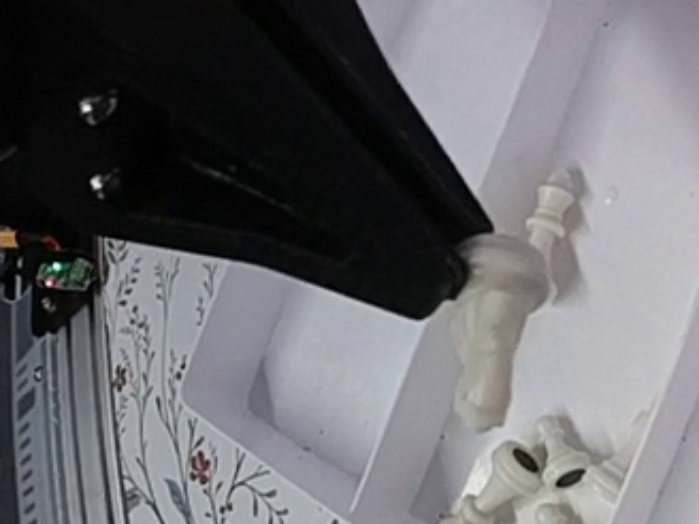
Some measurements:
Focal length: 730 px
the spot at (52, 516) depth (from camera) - 0.407 m
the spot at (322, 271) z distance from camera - 0.122 m
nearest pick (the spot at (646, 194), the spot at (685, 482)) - the spot at (685, 482)
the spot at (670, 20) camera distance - 0.233 m
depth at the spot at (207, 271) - 0.366 m
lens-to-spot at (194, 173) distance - 0.127 m
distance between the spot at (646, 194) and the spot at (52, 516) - 0.381 m
